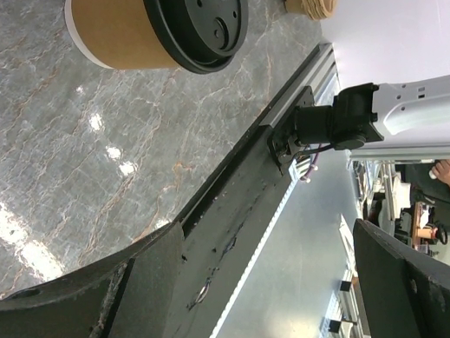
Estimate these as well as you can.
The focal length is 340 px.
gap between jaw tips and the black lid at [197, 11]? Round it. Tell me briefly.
The distance from the fingertips to the black lid at [197, 11] is 13 cm.
